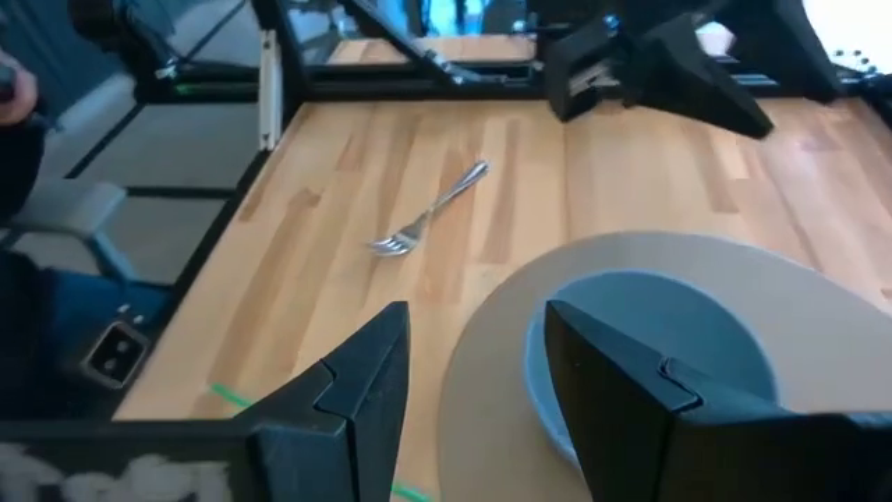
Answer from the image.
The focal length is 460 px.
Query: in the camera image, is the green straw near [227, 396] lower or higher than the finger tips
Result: Lower.
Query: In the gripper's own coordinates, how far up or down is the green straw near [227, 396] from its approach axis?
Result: Down: 18.8 centimetres.
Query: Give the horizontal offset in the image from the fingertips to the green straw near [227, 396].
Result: Left: 18.8 centimetres.
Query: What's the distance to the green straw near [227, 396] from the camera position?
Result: Around 36.9 centimetres.
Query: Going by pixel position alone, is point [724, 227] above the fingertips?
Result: Yes.
